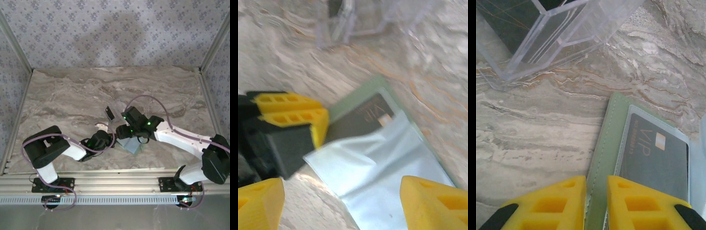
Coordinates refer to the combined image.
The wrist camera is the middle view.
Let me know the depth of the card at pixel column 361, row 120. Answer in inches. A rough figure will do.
8 inches
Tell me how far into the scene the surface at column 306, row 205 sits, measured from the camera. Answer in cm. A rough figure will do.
20 centimetres
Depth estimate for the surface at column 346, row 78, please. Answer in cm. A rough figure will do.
20 centimetres
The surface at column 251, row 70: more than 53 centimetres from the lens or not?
nope
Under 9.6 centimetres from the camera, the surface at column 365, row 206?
nope
